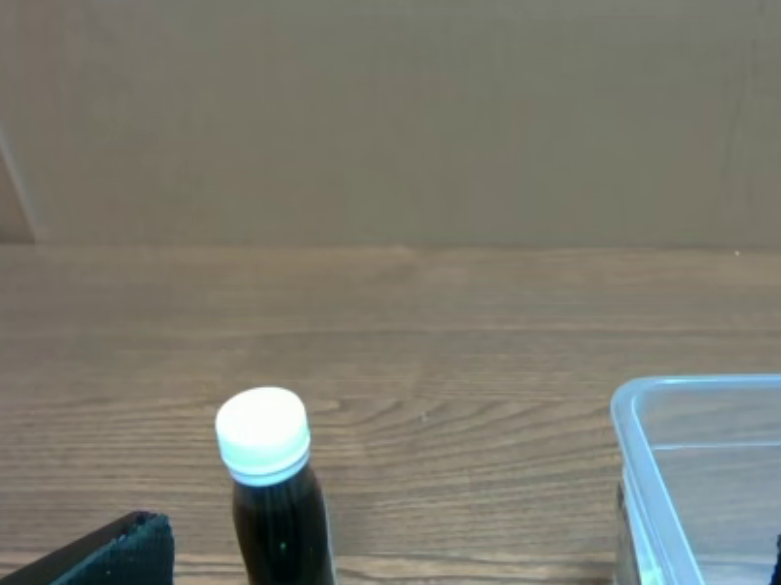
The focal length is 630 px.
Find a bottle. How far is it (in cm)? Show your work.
Pixel: (260, 421)
Opposite edges: (239, 536), (326, 518)
Span in pixels = √((326 - 239)² + (536 - 518)²) = 89 px
Real span ≈ 3.0 cm
Distance from the camera = focal length × real span / span in pixels = 630 × 3.0 / 89 = 21.2 cm
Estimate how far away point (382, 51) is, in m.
0.528
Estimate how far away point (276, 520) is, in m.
0.212
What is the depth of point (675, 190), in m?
0.588
